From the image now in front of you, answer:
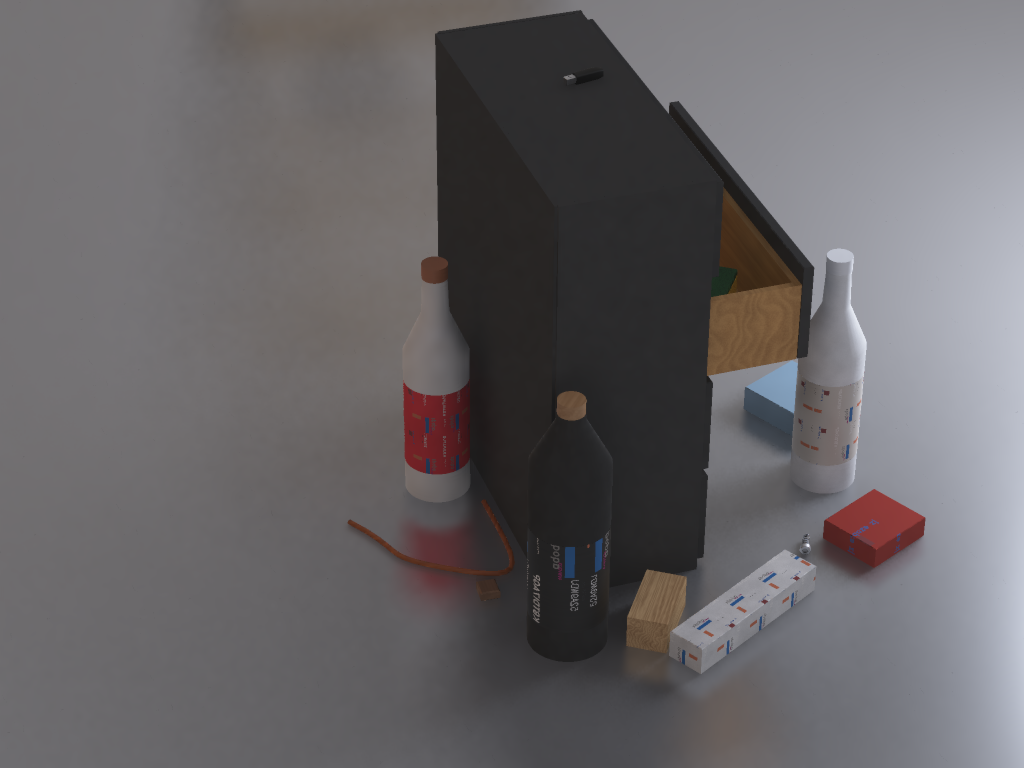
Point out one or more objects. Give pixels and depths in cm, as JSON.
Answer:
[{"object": "box", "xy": [742, 611], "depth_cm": 292.2}]

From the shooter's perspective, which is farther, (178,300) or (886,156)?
(886,156)

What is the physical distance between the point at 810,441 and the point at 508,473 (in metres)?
0.354

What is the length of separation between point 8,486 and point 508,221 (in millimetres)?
711

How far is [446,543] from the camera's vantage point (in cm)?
307.7

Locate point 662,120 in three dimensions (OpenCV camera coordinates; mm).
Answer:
(159, -278, 2863)

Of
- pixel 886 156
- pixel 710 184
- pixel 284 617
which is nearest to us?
pixel 710 184

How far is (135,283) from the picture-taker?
3533mm

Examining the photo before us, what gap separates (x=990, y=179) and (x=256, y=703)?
1.446 meters

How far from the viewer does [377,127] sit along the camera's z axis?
3.882 metres

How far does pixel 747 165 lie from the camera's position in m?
3.795

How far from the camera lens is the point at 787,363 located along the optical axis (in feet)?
10.902

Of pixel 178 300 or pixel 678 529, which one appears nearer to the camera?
pixel 678 529

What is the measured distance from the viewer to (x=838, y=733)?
110.73 inches

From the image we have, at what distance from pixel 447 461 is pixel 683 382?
35.2cm

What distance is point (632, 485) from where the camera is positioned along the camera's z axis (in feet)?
9.652

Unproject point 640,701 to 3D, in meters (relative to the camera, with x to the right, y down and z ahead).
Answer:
(0.135, 0.334, 2.853)

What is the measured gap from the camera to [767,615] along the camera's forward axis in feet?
9.675
